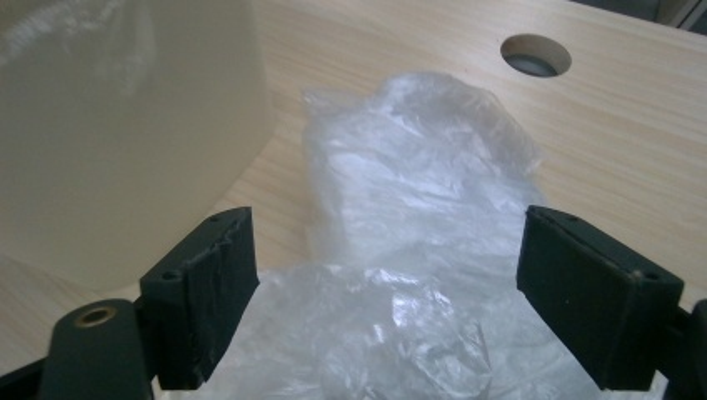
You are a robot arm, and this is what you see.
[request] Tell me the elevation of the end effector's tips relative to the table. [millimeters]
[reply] 69 millimetres
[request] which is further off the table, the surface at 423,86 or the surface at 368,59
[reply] the surface at 423,86
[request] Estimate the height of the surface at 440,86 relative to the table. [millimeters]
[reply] 51 millimetres
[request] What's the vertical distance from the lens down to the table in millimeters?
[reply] 169 millimetres
